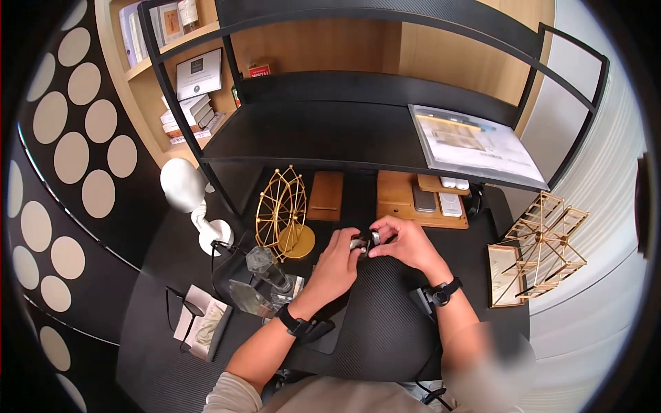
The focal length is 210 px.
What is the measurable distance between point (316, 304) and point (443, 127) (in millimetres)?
427

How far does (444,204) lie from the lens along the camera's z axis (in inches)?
21.35

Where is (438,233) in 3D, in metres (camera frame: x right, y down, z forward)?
(0.308, 0.079, 0.544)

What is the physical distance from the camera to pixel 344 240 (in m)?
0.37

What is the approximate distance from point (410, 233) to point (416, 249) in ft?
0.10

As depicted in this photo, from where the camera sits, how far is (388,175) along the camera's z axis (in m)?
0.62

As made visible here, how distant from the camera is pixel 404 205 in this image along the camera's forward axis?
1.837 ft

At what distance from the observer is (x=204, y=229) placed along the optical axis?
1.512 ft

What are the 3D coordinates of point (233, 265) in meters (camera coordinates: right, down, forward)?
(-0.230, 0.141, 0.447)

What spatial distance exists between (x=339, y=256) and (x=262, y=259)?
13.1 centimetres

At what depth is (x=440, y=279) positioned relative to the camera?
12.81 inches

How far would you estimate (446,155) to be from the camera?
0.32 metres

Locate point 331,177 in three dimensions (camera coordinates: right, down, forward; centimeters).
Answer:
(0.2, -8.6, 64.0)

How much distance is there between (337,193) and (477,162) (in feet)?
1.27

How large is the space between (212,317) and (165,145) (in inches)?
33.35

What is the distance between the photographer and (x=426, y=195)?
556 millimetres

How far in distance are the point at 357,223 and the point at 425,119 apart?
0.31 meters

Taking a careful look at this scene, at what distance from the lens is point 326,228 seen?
1.781 ft
